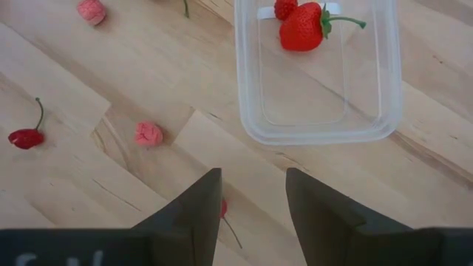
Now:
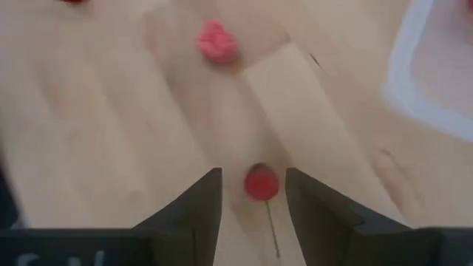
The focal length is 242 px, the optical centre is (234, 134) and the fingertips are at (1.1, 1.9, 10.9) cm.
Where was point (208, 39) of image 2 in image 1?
[142, 136]
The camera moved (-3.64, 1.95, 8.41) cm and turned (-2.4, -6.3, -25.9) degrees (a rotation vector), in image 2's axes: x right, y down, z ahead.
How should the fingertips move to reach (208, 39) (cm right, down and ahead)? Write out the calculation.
Match in image 1: (142, 136)
Lens distortion: small
Without the rotation = (142, 136) rotated by (2.4, 6.3, 25.9) degrees = (180, 93)
Parallax in y = 93 - 39 = 54 px
Pixels from centre = 93 - 134 = -41 px
Depth = (focal length * move down - pixels from centre * move ahead) / parallax = (242 * 1.95 - (-41) * 8.41) / 54 = (471.9 - (-344.81)) / 54 = 816.71 / 54 = 15.1 cm
Right of the camera = (x - centre x) * depth / focal length = (208 - 234) * 15.1 / 242 = -1.6 cm
Down from the camera = (y - centre y) * depth / focal length = (39 - 134) * 15.1 / 242 = -5.9 cm
Offset = (right, down, depth) - fingertips = (-1.6, -5.9, 15.1) - (1.1, 1.9, 10.9) = (-2.7, -7.8, 4.2) cm
Between the fingers? no
